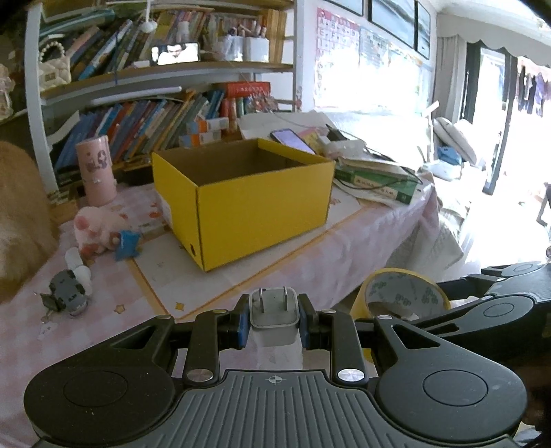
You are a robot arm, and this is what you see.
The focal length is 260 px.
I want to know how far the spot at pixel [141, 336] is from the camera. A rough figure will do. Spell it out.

eight centimetres

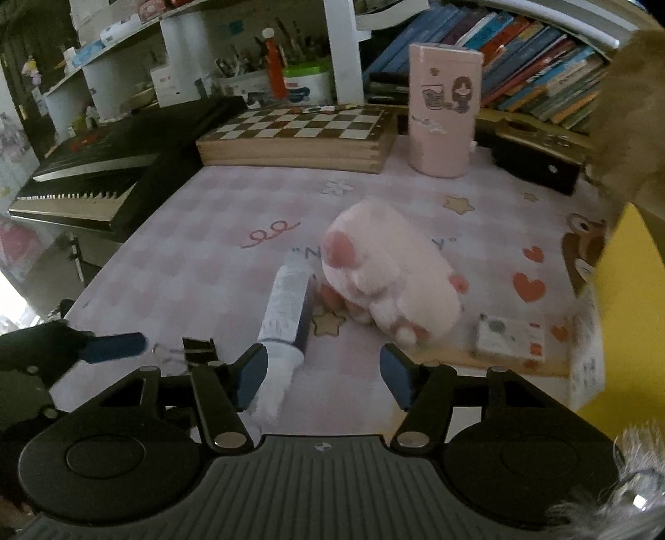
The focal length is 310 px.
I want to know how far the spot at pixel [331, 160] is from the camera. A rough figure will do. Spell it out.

thirty-seven centimetres

